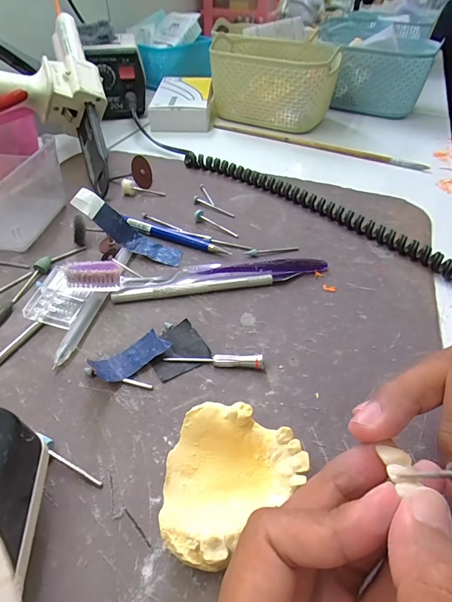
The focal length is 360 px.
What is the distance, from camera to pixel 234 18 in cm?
79.6

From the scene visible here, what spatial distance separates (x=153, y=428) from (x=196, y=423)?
0.098 feet

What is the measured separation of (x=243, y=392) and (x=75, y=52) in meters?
0.411

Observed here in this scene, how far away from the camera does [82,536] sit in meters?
0.154

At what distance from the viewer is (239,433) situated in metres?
0.172

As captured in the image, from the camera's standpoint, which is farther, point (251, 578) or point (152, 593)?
point (152, 593)

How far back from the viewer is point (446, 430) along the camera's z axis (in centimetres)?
12.5

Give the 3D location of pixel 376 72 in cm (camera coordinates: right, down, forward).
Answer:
(20.6, -31.3, 49.5)

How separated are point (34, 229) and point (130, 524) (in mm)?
240

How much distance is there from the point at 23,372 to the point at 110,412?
6.2cm

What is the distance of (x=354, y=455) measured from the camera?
0.126 meters

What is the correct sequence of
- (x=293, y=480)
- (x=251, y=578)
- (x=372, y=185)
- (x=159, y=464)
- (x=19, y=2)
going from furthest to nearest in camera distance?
1. (x=19, y=2)
2. (x=372, y=185)
3. (x=159, y=464)
4. (x=293, y=480)
5. (x=251, y=578)

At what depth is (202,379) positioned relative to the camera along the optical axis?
0.211 metres

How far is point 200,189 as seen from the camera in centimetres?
36.7

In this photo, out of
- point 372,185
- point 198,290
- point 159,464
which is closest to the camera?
point 159,464

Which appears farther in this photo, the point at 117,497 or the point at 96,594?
the point at 117,497

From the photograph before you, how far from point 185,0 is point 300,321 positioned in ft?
3.215

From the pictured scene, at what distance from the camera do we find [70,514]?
16.0 centimetres

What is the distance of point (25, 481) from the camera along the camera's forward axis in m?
0.138

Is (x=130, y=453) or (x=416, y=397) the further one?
(x=130, y=453)

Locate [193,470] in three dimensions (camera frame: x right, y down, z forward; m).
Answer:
(-0.015, 0.078, 0.167)

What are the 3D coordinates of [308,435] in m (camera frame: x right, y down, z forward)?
(0.043, 0.070, 0.188)

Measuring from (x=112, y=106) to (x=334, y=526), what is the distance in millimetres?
555
